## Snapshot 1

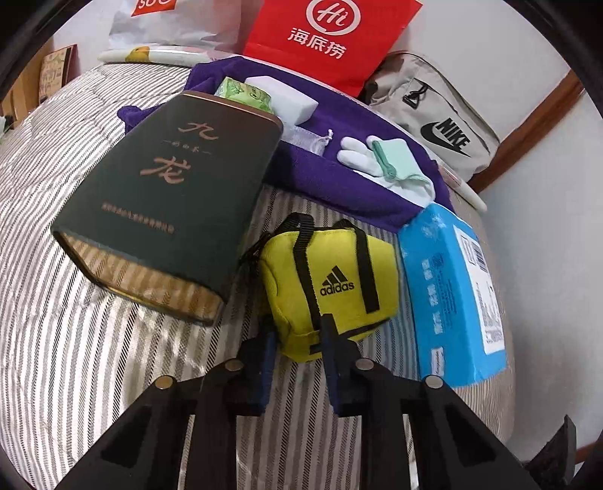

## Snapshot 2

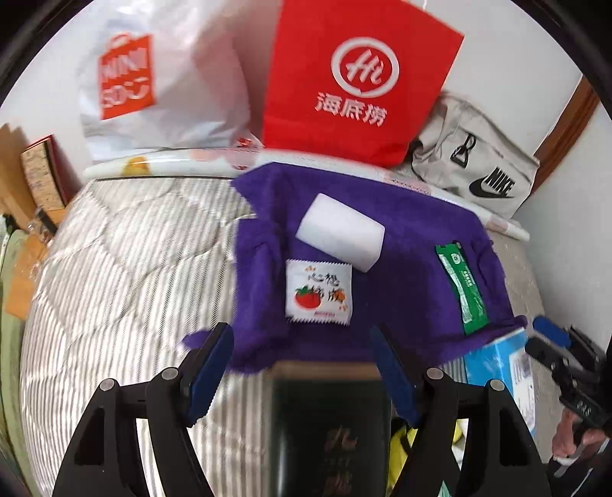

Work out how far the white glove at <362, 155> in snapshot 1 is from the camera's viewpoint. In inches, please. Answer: 8.9 in.
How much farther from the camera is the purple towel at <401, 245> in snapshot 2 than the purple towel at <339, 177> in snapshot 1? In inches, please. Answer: 4.0 in.
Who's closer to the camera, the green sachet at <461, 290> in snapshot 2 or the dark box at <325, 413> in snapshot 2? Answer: The dark box.
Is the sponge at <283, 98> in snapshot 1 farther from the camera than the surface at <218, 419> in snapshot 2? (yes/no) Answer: Yes.
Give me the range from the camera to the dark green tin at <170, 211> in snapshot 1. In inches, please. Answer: 2.7 in.
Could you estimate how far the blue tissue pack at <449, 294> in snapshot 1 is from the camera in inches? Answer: 5.8 in.
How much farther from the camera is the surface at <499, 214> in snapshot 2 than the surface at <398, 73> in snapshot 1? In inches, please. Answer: 2.0 in.
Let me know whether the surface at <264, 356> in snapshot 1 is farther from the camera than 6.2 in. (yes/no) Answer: No.
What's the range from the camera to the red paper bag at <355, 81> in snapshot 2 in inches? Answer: 8.6 in.
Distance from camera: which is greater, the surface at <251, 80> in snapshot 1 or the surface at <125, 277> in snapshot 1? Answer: The surface at <251, 80> in snapshot 1.
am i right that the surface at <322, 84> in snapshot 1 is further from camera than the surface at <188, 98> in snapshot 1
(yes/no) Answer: Yes.
